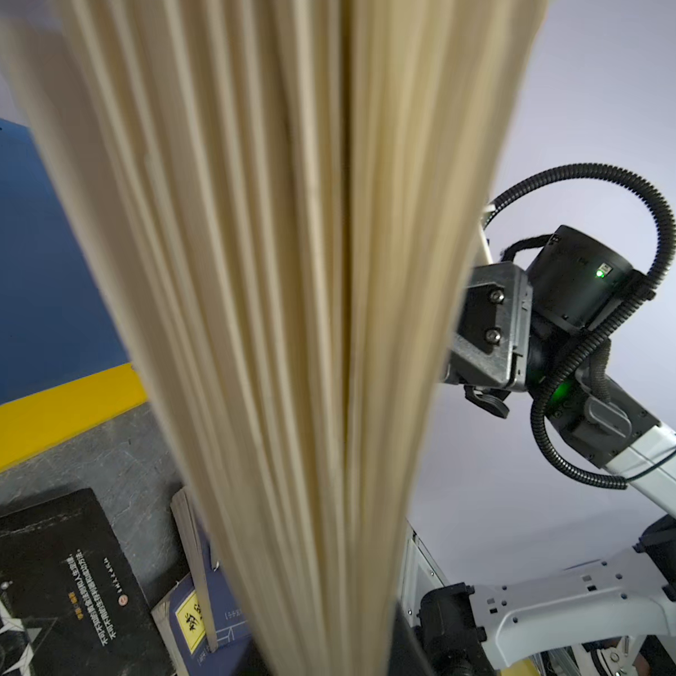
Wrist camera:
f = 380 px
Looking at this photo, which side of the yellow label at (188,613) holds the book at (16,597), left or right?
left
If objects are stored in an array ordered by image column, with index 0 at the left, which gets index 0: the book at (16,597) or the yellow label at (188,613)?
the book
